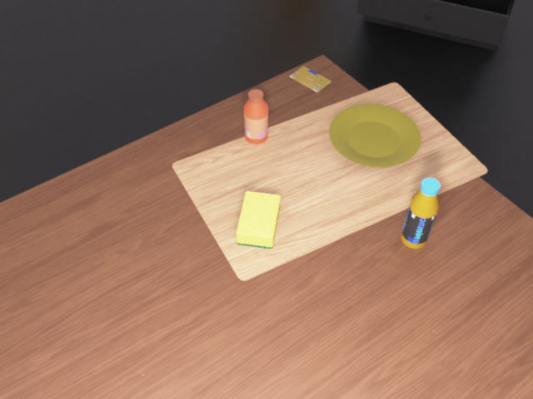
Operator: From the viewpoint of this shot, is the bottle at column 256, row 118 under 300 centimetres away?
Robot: Yes
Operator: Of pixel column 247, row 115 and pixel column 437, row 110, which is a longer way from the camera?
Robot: Pixel column 437, row 110
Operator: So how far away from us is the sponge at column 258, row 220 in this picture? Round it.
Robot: Around 110 centimetres
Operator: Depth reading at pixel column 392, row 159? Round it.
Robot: Around 123 centimetres
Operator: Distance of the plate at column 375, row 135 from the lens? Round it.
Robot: Around 129 centimetres
